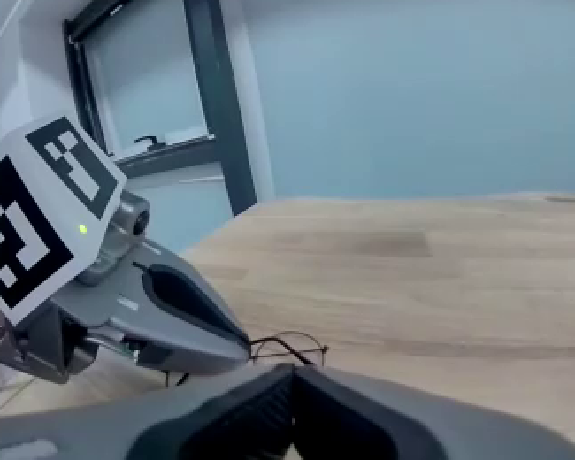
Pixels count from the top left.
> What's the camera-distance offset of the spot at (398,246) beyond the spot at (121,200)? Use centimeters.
20.3 centimetres
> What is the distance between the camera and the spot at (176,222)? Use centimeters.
140.9 centimetres
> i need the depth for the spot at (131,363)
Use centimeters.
21.6 centimetres
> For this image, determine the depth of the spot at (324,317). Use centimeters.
24.2 centimetres
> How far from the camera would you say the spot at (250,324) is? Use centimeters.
24.9 centimetres
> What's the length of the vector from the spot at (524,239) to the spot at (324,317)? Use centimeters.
30.5 centimetres
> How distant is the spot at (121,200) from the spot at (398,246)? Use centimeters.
32.4 centimetres
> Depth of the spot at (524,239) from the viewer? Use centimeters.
29.9 centimetres
